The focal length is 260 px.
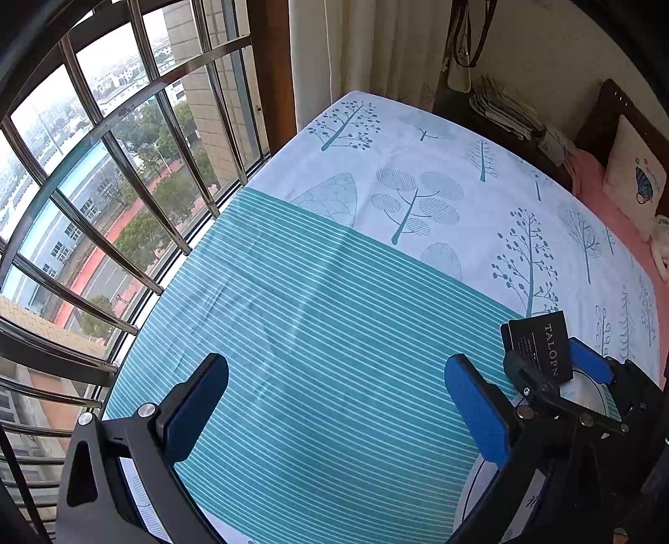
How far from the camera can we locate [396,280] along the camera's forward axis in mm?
173

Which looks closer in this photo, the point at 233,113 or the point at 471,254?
the point at 471,254

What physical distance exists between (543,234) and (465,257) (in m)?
0.12

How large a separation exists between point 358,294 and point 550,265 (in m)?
0.20

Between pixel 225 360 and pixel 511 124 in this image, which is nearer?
pixel 225 360

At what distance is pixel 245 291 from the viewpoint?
0.17 m

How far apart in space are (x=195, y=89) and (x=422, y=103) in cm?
54.4

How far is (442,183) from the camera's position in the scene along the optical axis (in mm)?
214

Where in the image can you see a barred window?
(126,188)

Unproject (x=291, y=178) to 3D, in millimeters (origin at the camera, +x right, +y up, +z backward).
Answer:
(-37, 91, -211)

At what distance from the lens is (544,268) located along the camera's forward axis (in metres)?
0.18

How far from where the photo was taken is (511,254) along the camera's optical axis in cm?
18.5

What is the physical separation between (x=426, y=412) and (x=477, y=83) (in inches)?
41.96

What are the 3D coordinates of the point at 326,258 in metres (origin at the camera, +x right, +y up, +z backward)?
(-0.005, 0.017, -0.179)

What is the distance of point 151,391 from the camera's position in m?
0.14

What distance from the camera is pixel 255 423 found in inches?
5.27

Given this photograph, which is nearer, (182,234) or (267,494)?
(267,494)

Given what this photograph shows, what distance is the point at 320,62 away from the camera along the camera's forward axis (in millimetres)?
317
